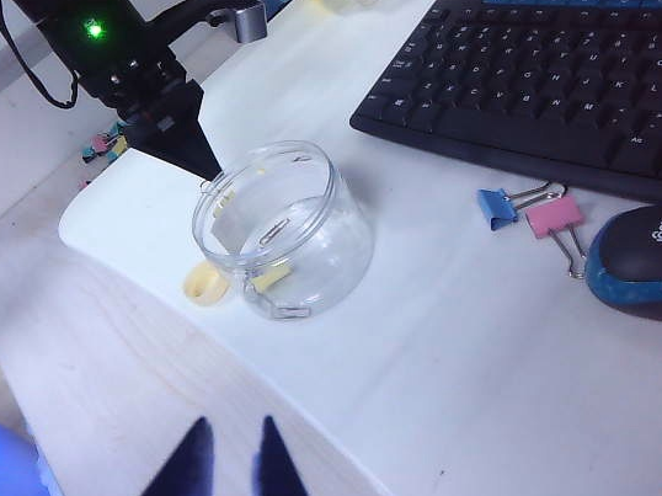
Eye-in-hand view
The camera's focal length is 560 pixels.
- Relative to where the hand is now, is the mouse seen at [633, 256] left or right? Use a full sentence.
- Aligning the TCP with the mouse seen at [633, 256] requires a shift to the right.
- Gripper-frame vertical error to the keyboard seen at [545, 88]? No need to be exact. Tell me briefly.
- It's 4 centimetres down.
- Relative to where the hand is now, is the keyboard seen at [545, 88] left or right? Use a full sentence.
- Aligning the TCP with the keyboard seen at [545, 88] requires a shift to the right.
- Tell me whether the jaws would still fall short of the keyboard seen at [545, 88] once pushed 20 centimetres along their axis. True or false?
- True.
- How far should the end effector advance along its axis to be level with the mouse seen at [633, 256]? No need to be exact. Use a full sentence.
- Looking down the gripper's axis, the fingertips are behind the mouse seen at [633, 256] by 14 centimetres.
